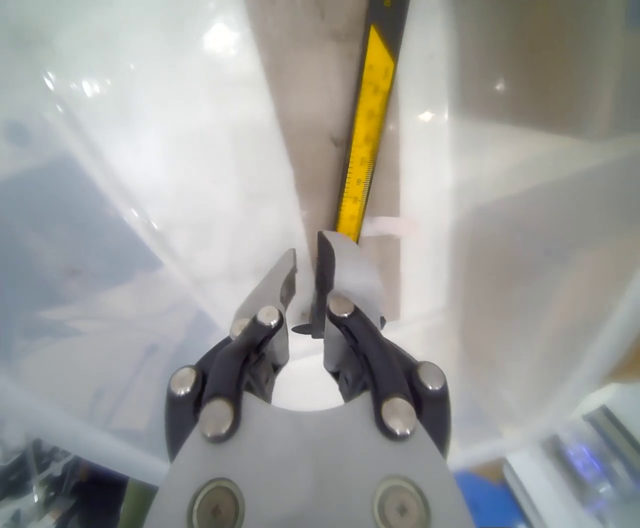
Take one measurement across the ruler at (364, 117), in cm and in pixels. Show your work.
Physical span ≈ 1.5 cm
Edges: (352, 115), (384, 121)
Span in the image = sqrt((384 - 352)^2 + (121 - 115)^2) = 33 px
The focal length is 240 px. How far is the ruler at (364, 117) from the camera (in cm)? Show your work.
Depth = focal length * physical span / span in the image = 240 * 1.5 / 33 = 10.9 cm
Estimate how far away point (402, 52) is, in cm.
10.1
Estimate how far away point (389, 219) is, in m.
0.148
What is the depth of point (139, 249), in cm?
14.1
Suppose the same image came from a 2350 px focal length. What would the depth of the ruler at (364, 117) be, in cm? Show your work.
Depth = focal length * physical span / span in the image = 2350 * 1.5 / 33 = 106.8 cm
